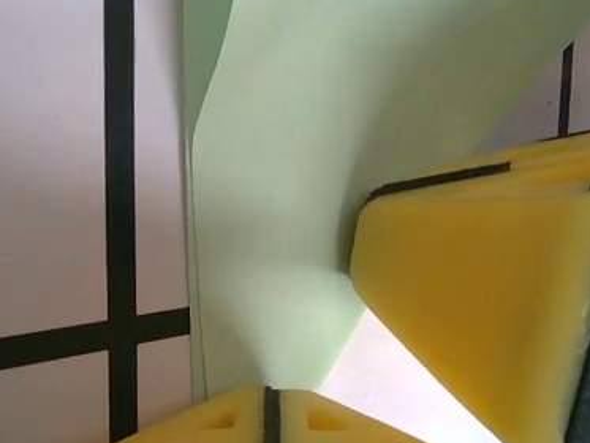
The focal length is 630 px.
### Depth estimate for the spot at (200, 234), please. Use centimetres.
Approximately 9 centimetres.

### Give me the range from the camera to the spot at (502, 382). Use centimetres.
Approximately 8 centimetres.

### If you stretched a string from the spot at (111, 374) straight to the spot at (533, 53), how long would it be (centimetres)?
Approximately 10 centimetres.

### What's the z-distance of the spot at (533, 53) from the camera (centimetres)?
Approximately 13 centimetres.

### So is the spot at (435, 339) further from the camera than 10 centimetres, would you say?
Nope.

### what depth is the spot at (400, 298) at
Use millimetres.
Approximately 91 millimetres.

